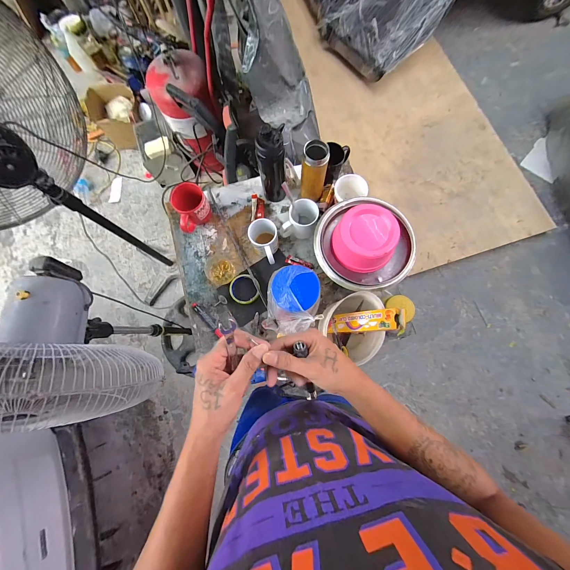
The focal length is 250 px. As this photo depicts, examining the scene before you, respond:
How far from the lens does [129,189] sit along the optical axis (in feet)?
5.685

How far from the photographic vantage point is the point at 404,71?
66.89 inches

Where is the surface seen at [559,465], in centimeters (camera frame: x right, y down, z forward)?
(137.6, 90.5, 126.3)

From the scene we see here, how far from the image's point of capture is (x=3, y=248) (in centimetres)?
167.2

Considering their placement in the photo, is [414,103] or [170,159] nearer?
[170,159]

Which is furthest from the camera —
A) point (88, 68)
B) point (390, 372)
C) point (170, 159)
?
point (88, 68)

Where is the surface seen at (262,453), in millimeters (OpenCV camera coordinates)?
(-29, 223, 334)

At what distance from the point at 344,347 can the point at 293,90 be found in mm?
906

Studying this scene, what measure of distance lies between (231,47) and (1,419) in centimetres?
147.7

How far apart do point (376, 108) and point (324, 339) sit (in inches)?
82.11

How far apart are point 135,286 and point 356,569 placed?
5.550ft

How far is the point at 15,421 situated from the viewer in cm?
45.0

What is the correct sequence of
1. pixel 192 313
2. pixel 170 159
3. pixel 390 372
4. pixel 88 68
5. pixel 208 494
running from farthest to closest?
pixel 88 68 → pixel 170 159 → pixel 390 372 → pixel 192 313 → pixel 208 494

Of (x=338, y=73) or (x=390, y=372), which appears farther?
(x=338, y=73)

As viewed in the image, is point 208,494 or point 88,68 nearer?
point 208,494

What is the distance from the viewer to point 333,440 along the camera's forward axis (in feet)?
1.081

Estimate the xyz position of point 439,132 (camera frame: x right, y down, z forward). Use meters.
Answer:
(0.968, -0.953, 1.576)

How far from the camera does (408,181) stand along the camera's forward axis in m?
1.610

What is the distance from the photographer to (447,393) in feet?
4.459

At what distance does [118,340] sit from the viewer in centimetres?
149.4

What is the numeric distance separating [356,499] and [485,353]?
62.90 inches

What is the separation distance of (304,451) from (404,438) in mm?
137

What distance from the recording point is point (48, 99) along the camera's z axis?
1.881m
